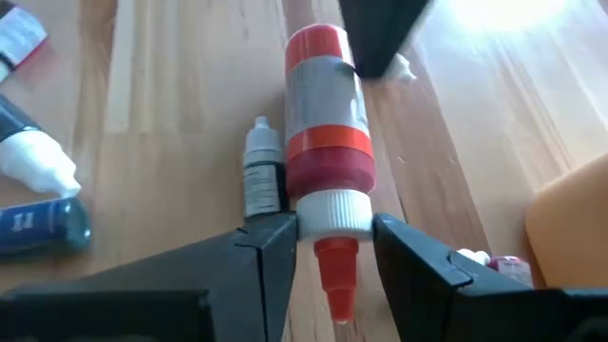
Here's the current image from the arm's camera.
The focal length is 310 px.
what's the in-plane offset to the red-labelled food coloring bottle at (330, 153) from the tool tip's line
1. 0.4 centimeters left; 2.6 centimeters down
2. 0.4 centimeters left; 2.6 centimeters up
2.

